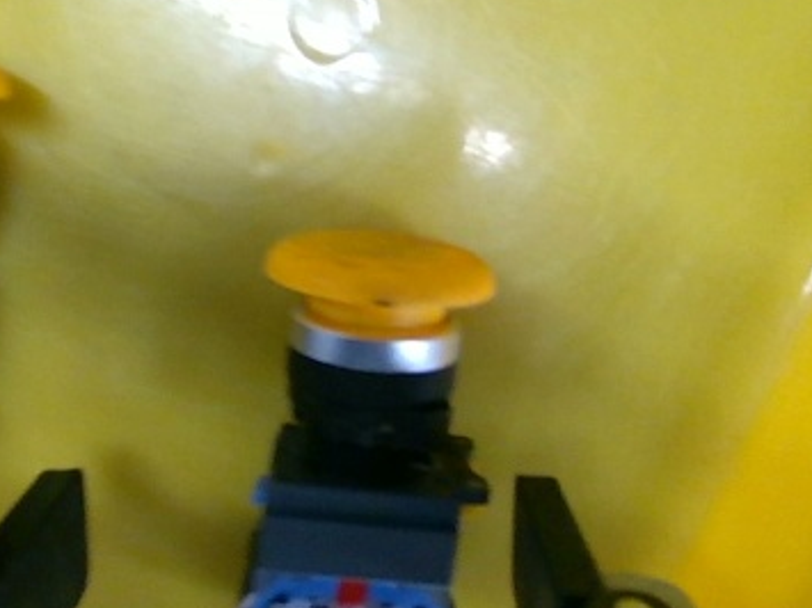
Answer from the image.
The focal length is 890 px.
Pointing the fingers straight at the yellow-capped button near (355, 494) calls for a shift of 0.4 inches right and 0.5 inches up.
